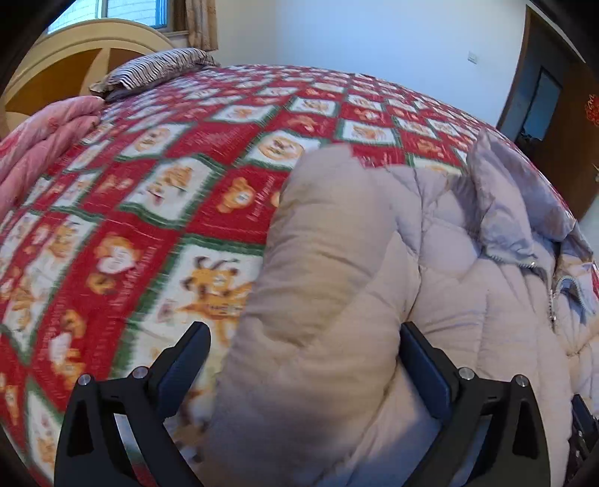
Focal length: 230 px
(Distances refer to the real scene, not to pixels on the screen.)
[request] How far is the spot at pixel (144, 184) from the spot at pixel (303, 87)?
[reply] around 43.2 cm
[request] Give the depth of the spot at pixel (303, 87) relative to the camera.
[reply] around 42.2 cm
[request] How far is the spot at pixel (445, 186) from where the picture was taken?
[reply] around 15.6 cm
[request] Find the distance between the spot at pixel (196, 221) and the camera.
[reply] around 16.1 cm
